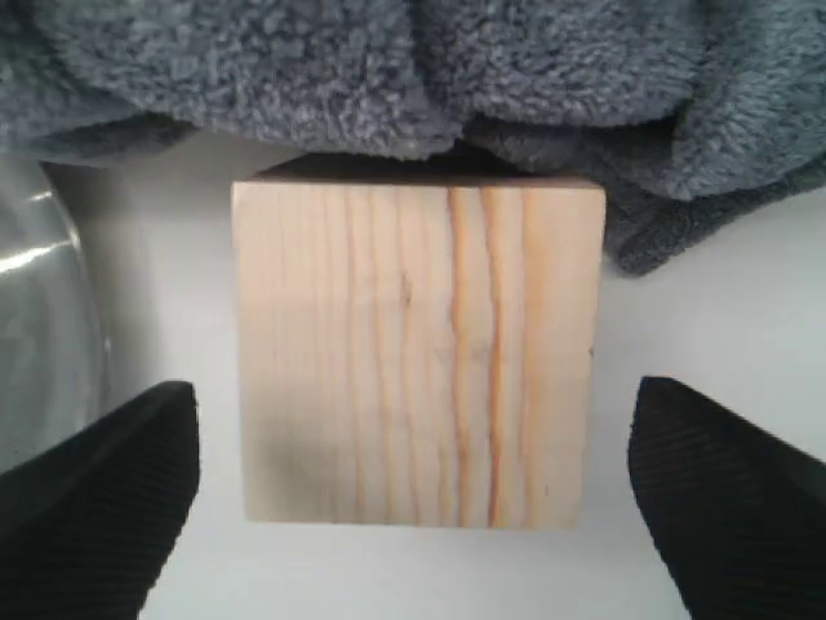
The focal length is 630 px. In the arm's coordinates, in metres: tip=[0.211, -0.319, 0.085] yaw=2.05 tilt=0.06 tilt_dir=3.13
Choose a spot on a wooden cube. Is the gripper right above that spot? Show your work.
Wooden cube: pixel (420, 355)
Spot straight below the gripper: (415, 394)
Offset right in the picture ~ 0.001 m
Offset up in the picture ~ 0.008 m
Picture right, in the arm's axes = (cos(yaw), sin(yaw)) = (cos(2.05), sin(2.05)) = (-0.461, 0.887)
Picture up, in the arm's axes = (-sin(yaw), cos(yaw)) = (-0.887, -0.461)
Move = offset right * picture right + offset up * picture up = 0.001 * (-0.461, 0.887) + 0.008 * (-0.887, -0.461) = (-0.008, -0.003) m
New position = tip + move = (0.211, -0.319) + (-0.008, -0.003) = (0.203, -0.322) m
Distance to move = sqrt((-0.008)**2 + (-0.003)**2) = 0.009 m
Lined up (within 0.02 m)? 0.009 < 0.02, so yes
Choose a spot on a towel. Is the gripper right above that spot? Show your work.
Towel: pixel (413, 78)
Spot straight below the gripper: (415, 394)
Offset right in the picture ~ -0.002 m
Offset up in the picture ~ 0.066 m
Picture right, in the arm's axes = (cos(yaw), sin(yaw)) = (cos(2.05), sin(2.05)) = (-0.461, 0.887)
Picture up, in the arm's axes = (-sin(yaw), cos(yaw)) = (-0.887, -0.461)
Move = offset right * picture right + offset up * picture up = -0.002 * (-0.461, 0.887) + 0.066 * (-0.887, -0.461) = (-0.058, -0.032) m
New position = tip + move = (0.211, -0.319) + (-0.058, -0.032) = (0.153, -0.351) m
Distance to move = sqrt((-0.058)**2 + (-0.032)**2) = 0.066 m
Lined up (within 0.02 m)? 0.066 >= 0.02, so no
